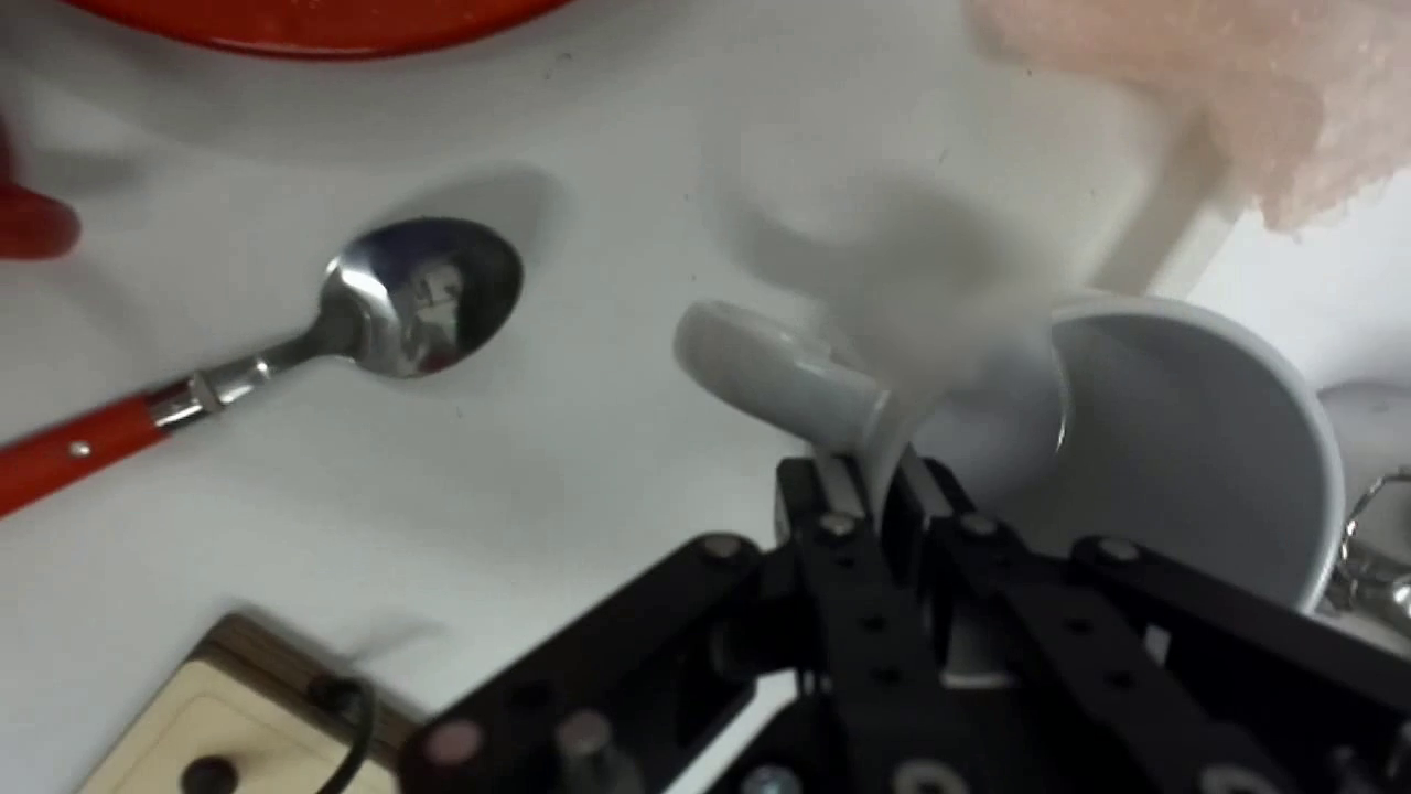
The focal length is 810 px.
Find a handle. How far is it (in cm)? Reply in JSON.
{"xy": [95, 439], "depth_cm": 21.2}
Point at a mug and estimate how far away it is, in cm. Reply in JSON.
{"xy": [1153, 442], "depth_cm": 20.0}
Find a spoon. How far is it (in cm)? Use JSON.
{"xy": [423, 279], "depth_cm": 20.9}
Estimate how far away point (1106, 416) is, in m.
0.216
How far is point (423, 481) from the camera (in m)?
0.240
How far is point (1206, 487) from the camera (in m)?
0.186
